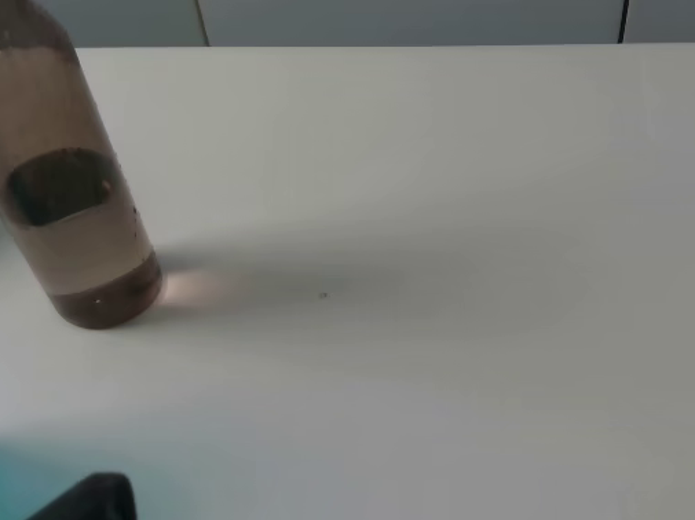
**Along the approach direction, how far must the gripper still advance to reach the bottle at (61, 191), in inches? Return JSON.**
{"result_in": 11.9}

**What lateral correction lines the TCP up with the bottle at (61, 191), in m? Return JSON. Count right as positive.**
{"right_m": -0.175}

